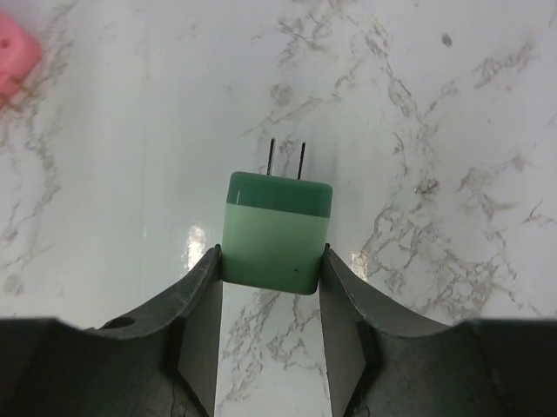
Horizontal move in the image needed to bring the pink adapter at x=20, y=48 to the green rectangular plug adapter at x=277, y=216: right.
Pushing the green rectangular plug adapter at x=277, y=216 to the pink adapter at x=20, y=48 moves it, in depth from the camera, farther
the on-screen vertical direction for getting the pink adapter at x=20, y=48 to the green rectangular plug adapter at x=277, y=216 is down
